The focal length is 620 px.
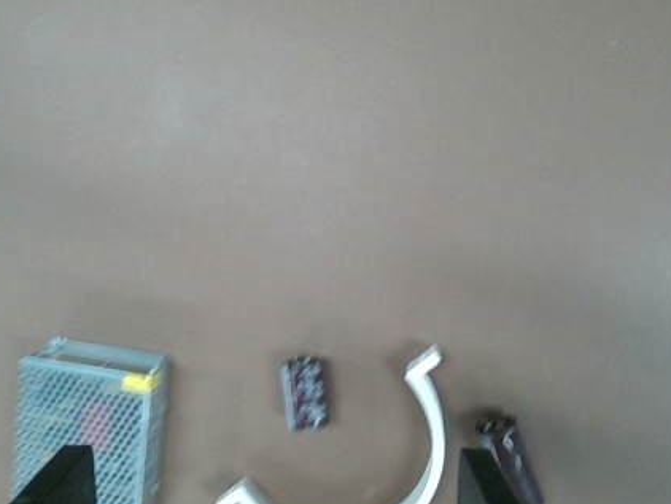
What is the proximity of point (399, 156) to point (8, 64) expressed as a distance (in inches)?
12.00

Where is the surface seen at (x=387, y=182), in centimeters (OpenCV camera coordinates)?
(3.6, -4.9, 43.6)

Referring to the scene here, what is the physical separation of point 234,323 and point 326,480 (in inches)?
5.37

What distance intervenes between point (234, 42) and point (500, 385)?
31.0cm

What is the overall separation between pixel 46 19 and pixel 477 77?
0.320m

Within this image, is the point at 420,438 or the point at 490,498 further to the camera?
the point at 420,438

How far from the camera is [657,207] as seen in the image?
16.47 inches

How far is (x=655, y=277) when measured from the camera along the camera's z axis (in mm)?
422

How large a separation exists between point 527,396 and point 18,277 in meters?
0.394

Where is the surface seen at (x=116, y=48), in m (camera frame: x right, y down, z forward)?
(-0.162, -0.151, 0.448)

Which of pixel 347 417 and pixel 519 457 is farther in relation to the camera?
pixel 347 417

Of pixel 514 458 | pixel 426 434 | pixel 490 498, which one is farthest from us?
pixel 426 434

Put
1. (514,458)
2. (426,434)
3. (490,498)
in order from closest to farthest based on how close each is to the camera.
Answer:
(490,498)
(514,458)
(426,434)

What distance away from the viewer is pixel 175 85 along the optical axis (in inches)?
17.56

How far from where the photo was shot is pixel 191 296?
45.9 centimetres

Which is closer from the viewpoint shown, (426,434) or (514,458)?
(514,458)

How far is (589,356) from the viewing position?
0.432 metres

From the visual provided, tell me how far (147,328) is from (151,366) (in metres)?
0.031

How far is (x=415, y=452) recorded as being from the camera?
45.1cm

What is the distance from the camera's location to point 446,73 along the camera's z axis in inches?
16.74

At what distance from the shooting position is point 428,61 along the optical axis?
0.426 m

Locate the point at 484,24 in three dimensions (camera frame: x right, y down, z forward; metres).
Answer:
(0.101, -0.154, 0.420)

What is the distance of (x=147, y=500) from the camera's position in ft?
1.481
